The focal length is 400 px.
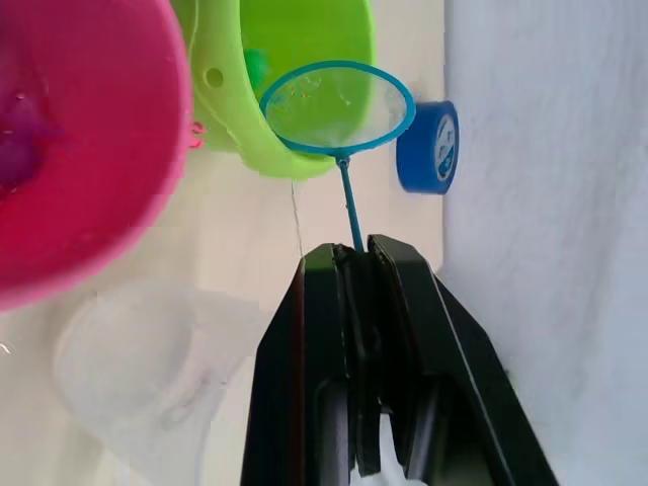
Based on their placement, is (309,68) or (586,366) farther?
(586,366)

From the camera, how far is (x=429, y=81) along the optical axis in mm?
518

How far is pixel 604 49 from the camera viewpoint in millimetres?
507

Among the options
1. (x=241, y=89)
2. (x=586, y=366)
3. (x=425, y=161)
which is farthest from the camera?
(x=586, y=366)

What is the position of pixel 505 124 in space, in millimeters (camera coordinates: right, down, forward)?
(282, -181, 612)

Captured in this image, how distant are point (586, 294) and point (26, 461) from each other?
2.521 feet

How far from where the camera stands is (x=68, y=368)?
18.2 cm

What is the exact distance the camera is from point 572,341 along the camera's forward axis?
2.380ft

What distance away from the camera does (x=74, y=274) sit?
10.1cm

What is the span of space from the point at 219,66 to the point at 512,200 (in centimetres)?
63.1

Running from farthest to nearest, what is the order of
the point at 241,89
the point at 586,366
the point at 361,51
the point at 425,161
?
the point at 586,366 > the point at 425,161 > the point at 361,51 > the point at 241,89

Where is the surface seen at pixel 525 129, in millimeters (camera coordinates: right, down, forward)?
(308, -170, 601)

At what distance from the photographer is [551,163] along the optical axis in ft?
1.98

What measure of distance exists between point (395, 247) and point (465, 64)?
1.962 feet

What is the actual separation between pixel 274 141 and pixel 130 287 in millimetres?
111

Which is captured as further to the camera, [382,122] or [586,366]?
[586,366]

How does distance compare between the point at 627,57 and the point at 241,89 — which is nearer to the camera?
the point at 241,89

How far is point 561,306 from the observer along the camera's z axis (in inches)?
27.72

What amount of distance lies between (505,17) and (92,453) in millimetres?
655

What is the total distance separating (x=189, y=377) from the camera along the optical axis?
0.25 meters

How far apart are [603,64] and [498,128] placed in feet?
0.50

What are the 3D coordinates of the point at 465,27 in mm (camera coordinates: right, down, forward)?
(201, -304, 560)

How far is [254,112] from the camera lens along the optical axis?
0.514 ft
